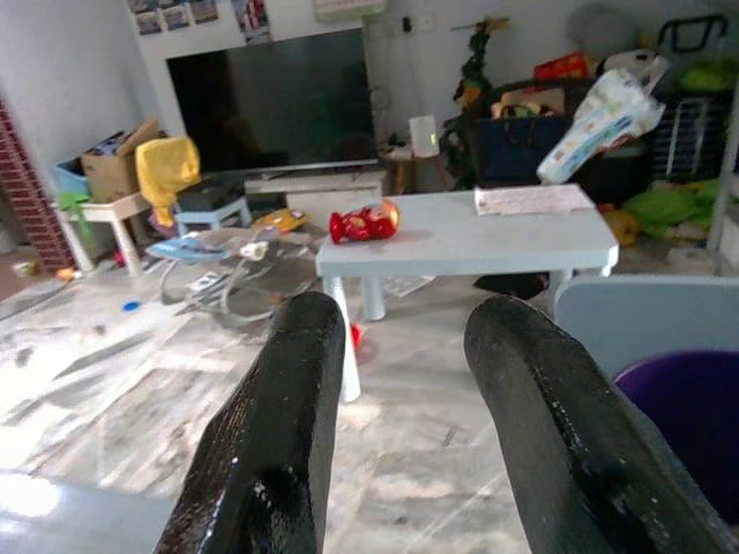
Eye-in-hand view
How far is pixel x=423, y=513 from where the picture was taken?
approx. 1.016m
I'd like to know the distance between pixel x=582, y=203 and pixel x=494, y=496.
approx. 0.823m
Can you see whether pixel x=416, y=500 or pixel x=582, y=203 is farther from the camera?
pixel x=582, y=203
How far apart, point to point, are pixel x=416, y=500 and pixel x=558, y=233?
approx. 0.720m
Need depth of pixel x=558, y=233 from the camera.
approx. 1.175m
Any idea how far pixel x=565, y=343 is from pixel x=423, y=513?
approx. 1.072m
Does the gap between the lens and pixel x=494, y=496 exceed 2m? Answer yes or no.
no
